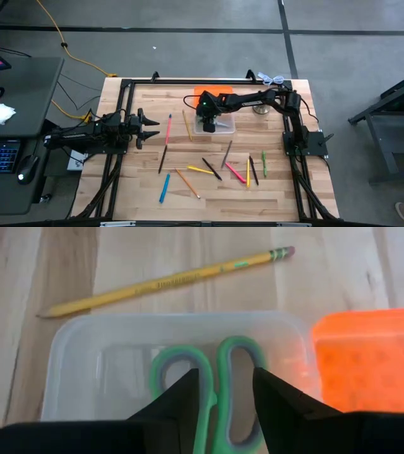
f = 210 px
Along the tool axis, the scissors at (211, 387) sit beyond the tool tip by 0.7 cm.
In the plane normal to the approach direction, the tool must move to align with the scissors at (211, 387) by 0.7 cm left and 1.2 cm down.
